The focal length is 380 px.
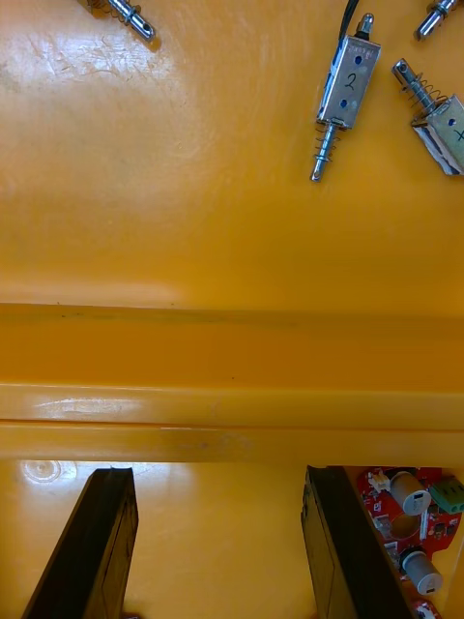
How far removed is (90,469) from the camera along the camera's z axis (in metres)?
0.209

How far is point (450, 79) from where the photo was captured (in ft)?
0.509

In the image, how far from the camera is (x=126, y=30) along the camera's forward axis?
0.150 m

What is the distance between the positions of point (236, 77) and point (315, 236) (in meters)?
0.075

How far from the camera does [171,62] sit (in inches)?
6.05

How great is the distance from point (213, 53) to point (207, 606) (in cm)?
31.5

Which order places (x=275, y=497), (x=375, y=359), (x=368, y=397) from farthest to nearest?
(x=275, y=497) → (x=375, y=359) → (x=368, y=397)

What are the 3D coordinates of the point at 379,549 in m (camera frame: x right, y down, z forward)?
(0.031, 0.050, 0.075)

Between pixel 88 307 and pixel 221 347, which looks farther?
pixel 88 307

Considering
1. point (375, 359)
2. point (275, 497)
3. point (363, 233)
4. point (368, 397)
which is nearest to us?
point (368, 397)

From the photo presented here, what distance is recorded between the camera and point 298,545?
0.230m

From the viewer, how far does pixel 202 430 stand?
0.430 feet

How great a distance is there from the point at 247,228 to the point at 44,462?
0.557ft

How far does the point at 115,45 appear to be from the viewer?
152 mm

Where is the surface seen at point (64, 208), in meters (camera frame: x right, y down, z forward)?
(-0.072, -0.041, 0.171)

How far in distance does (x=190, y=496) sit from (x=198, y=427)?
0.112m

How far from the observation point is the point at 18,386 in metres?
0.126

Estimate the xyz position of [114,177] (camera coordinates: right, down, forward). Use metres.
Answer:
(-0.048, -0.054, 0.167)

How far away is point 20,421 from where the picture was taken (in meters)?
0.130

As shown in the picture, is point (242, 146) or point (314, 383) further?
point (242, 146)

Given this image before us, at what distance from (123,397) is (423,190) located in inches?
6.10

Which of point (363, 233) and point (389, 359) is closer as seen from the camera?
point (389, 359)

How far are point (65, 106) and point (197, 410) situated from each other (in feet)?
0.444
